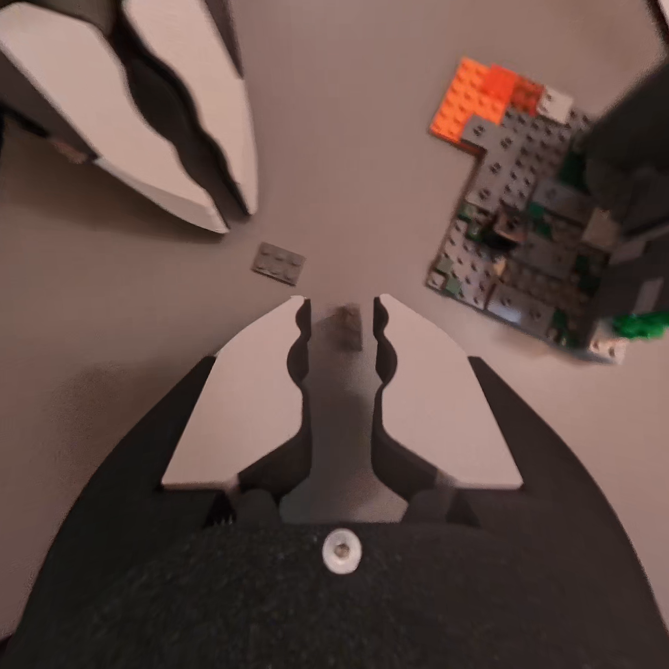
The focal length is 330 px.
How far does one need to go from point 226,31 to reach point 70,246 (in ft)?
0.431

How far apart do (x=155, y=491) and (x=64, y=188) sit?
0.193m

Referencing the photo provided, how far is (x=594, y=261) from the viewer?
16.8cm

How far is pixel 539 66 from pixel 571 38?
0.027 m

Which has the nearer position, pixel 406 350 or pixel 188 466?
pixel 188 466

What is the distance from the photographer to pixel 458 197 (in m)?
0.175

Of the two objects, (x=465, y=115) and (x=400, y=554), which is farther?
(x=465, y=115)

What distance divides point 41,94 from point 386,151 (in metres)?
0.146

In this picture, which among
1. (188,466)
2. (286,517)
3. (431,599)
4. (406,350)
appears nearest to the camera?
(431,599)

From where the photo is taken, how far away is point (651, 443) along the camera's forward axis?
166mm

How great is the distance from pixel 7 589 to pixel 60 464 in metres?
0.059

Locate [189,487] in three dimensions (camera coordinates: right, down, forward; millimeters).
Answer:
(-27, 29, 64)

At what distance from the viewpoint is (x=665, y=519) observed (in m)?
0.163

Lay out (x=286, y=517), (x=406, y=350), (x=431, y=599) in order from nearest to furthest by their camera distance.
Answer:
(x=431, y=599), (x=406, y=350), (x=286, y=517)

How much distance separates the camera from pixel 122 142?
121 mm

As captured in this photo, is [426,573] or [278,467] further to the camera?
[278,467]

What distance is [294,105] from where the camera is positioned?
17.9 cm

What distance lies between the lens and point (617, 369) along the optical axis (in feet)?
0.552

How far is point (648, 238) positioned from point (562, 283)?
0.124 feet

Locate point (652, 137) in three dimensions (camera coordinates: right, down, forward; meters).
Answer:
(0.146, -0.090, 0.142)

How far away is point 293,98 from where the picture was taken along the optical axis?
18.0 cm

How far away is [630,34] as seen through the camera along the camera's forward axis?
0.179 meters

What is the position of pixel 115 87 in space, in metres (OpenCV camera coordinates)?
(-0.077, -0.087, 0.114)
